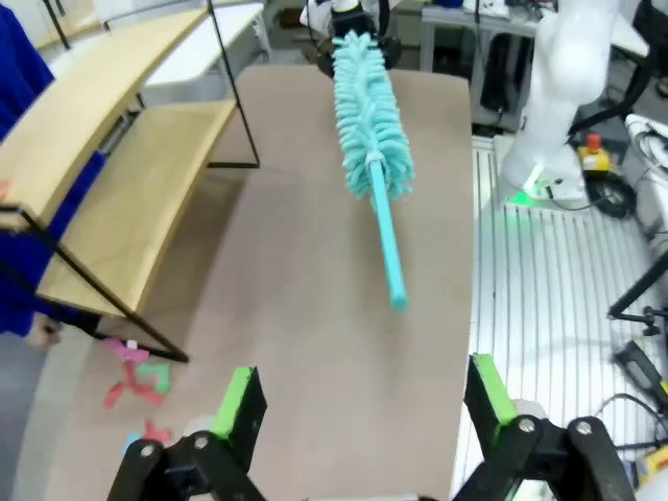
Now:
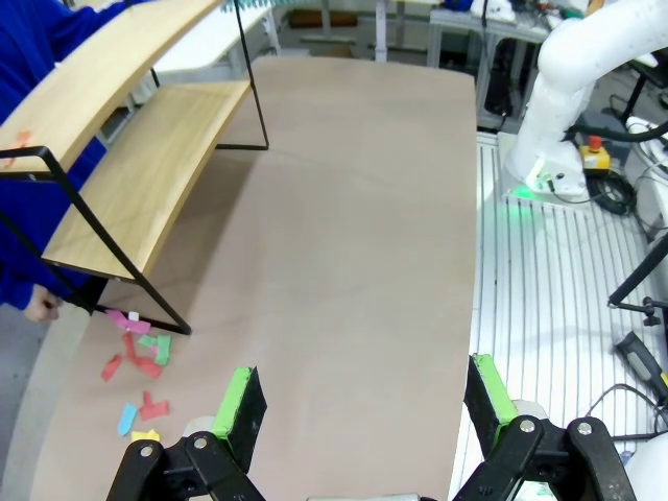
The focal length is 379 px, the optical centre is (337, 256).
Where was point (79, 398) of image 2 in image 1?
[83, 426]
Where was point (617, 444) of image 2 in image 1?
[616, 453]
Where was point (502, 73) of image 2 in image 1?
[497, 67]
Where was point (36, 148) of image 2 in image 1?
[14, 206]
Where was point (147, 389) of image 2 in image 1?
[150, 417]
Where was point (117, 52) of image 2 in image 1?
[95, 86]
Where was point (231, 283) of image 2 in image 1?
[226, 309]
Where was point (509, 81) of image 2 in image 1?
[505, 76]
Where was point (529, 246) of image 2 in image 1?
[528, 255]
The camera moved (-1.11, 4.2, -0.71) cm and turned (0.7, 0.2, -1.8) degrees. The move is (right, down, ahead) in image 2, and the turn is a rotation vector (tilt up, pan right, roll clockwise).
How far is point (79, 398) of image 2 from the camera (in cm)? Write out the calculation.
Match in image 1: (83, 426)
Lens distortion: too large to triangulate
Depth by eye ≈ 46.8 cm
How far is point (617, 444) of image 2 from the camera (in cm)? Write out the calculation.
Match in image 1: (616, 453)
Lens distortion: too large to triangulate
Depth by eye ≈ 49.3 cm
